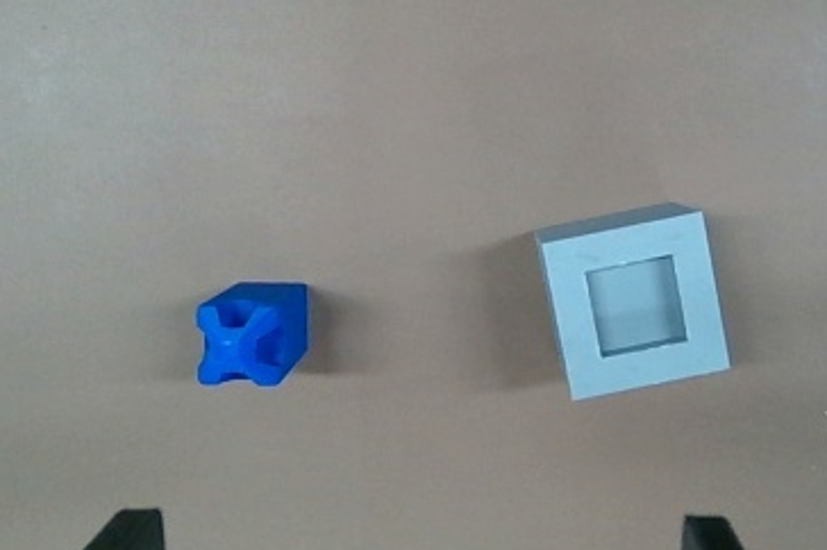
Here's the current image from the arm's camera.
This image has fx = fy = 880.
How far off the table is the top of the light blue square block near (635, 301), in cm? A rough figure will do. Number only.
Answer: 8
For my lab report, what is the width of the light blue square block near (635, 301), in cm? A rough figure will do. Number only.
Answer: 9
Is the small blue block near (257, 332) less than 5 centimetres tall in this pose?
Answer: No.
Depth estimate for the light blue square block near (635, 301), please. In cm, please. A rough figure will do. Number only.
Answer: 49
